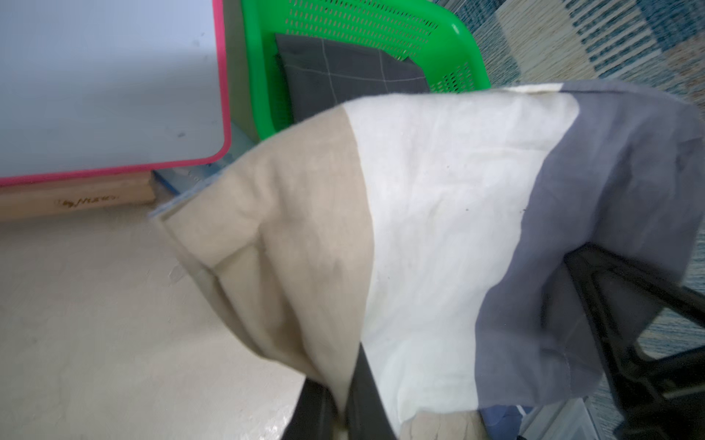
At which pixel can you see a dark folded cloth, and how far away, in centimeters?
(343, 72), 33.6 centimeters

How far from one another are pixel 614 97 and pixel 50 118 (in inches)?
12.26

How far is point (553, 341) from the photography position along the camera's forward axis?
0.538 feet

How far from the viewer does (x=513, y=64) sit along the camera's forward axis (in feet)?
1.53

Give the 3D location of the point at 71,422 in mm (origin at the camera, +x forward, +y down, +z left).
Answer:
(194, 154, 212)

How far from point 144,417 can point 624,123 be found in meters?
0.38

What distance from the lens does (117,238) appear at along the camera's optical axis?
0.23 metres

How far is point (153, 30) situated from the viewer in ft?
0.48

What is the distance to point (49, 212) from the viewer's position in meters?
0.18

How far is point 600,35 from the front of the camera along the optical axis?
36.9 centimetres

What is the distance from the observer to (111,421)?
0.20 m

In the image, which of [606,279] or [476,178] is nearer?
[476,178]

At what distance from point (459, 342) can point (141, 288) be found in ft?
0.89

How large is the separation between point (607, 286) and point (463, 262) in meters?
0.09

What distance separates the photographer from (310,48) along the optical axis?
0.32m

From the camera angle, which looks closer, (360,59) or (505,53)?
(360,59)

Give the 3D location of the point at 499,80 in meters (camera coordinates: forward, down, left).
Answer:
(0.494, -0.250, -0.319)

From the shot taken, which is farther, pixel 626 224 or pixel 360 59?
pixel 360 59
